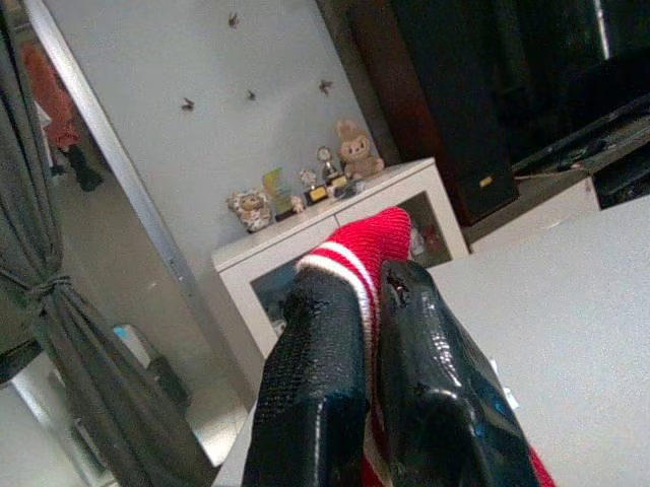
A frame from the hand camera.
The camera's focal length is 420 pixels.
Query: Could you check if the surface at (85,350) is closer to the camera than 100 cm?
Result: No.
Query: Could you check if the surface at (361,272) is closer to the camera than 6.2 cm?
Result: No.
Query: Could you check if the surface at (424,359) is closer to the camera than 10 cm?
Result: Yes.
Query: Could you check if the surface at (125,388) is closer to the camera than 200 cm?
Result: Yes.
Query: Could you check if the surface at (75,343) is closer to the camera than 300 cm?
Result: Yes.
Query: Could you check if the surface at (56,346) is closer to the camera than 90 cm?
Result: No.
